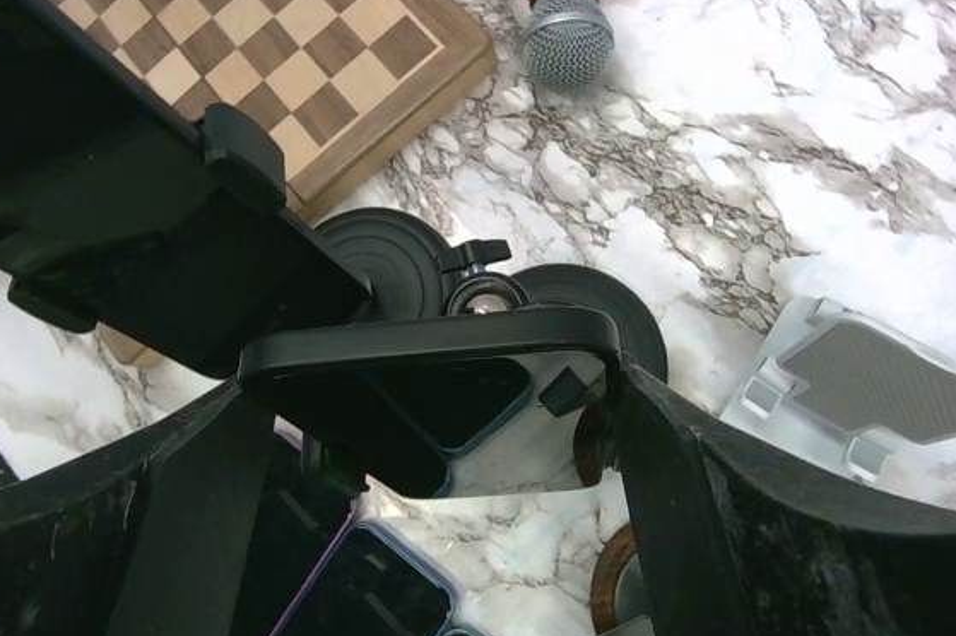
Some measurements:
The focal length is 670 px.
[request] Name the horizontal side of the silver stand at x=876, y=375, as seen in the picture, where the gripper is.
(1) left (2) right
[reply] 1
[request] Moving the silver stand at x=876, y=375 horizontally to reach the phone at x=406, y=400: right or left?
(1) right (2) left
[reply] 2
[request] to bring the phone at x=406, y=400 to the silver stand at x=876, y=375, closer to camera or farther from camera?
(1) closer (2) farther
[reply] 2
